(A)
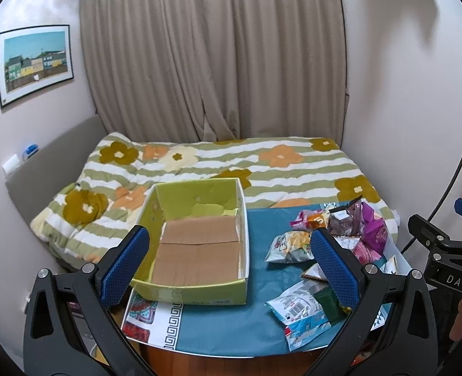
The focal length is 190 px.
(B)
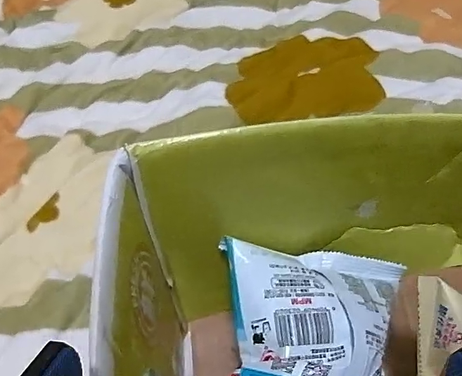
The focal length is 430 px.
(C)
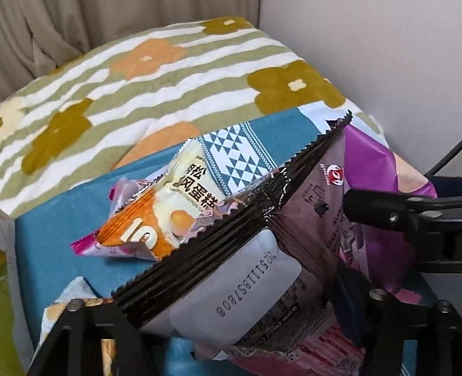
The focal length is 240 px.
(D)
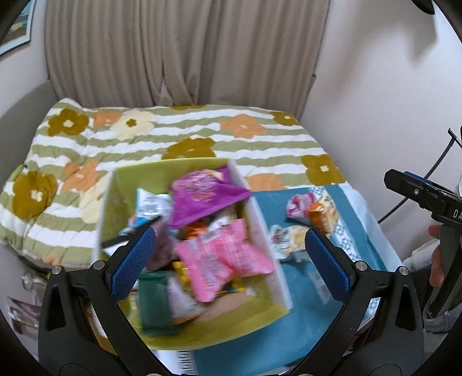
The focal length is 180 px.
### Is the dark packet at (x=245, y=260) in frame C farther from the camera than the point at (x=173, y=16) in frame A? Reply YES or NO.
NO

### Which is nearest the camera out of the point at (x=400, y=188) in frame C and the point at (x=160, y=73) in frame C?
point at (x=400, y=188) in frame C

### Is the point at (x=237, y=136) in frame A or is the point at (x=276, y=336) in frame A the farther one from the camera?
point at (x=237, y=136) in frame A

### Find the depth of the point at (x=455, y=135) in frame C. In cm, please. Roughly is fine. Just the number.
43

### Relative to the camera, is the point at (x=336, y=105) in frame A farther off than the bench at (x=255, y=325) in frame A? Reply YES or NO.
YES

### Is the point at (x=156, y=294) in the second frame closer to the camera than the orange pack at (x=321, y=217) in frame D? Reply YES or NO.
YES

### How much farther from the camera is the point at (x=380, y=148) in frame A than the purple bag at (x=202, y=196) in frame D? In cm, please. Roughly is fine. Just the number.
71

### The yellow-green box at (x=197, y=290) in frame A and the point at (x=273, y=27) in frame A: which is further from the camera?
point at (x=273, y=27) in frame A

